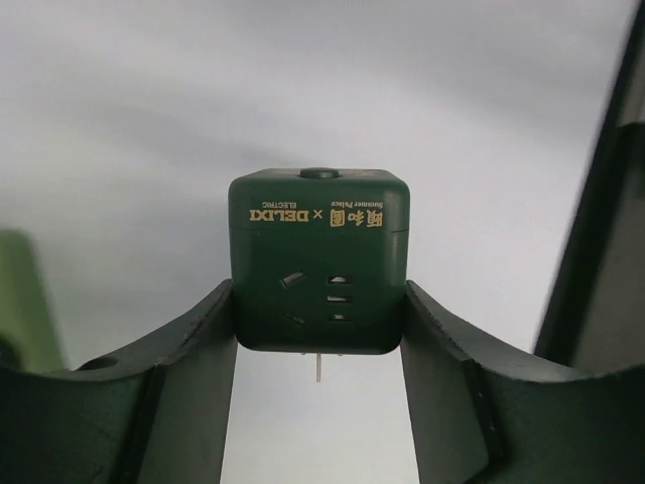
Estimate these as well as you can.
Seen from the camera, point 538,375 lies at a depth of 6.4 centimetres.
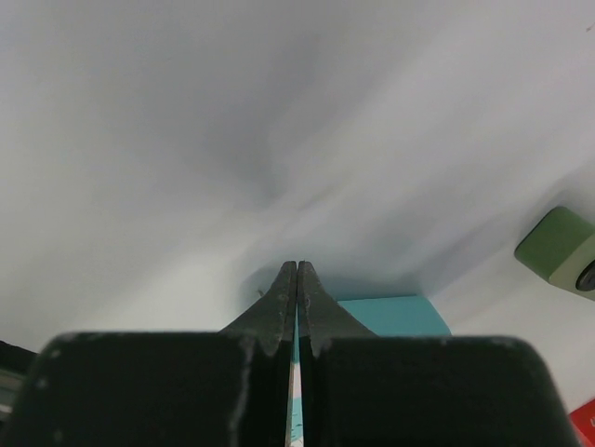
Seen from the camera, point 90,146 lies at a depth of 13.0 centimetres.
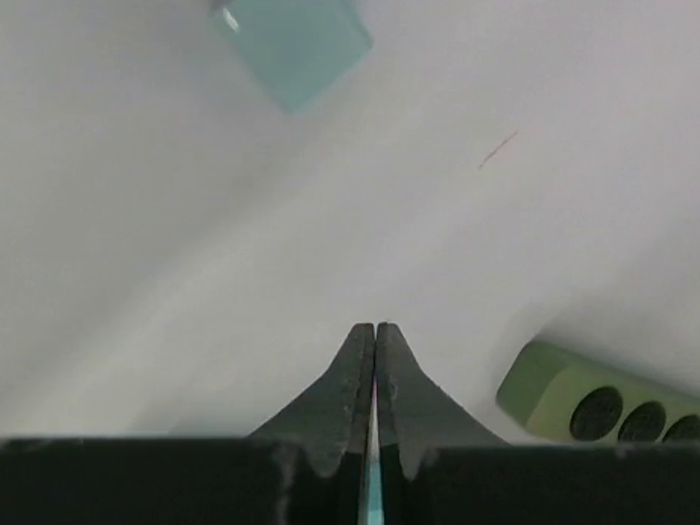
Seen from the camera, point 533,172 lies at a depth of 28.5 centimetres.
